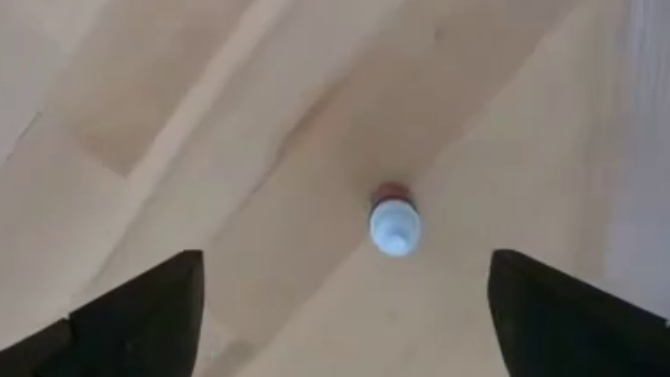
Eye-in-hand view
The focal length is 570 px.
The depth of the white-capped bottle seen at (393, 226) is 0.210 m.
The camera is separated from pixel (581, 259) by 0.238 m.
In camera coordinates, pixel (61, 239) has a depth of 0.253 m.
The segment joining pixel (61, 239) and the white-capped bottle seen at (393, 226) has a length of 0.154 m.
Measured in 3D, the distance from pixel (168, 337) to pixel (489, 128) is 0.175 m.
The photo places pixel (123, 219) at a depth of 0.249 m.
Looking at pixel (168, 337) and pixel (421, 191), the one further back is pixel (421, 191).
